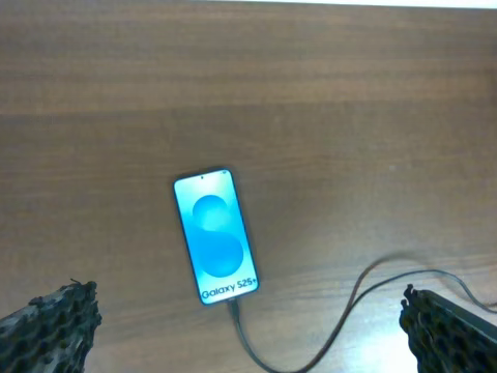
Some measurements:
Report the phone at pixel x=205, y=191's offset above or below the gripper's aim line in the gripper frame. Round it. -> 12cm down
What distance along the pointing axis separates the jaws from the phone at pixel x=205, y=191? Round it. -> approx. 30cm
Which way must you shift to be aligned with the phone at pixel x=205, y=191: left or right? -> left
